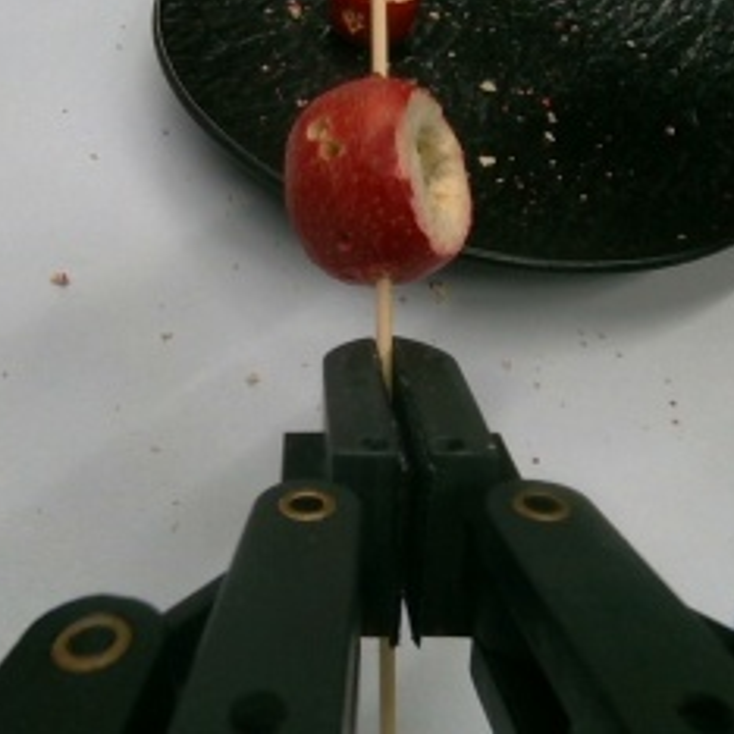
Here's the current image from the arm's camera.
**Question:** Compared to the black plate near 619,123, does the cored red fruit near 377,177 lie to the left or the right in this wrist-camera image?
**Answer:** left

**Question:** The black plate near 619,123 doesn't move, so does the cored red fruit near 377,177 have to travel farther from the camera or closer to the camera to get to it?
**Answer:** farther

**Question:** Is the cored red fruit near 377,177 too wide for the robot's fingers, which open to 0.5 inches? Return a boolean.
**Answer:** true

